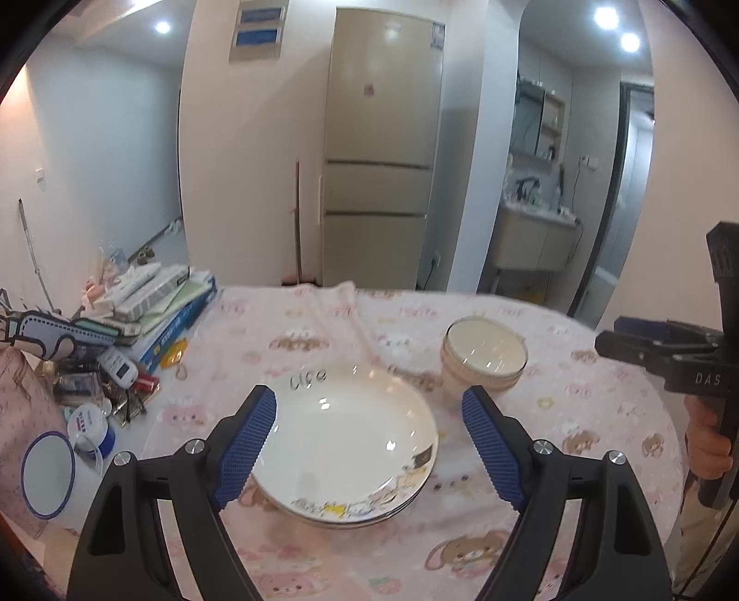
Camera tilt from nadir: 60°
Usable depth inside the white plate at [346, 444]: 4.1 cm
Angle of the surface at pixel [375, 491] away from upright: 64°
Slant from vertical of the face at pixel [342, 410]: 78°
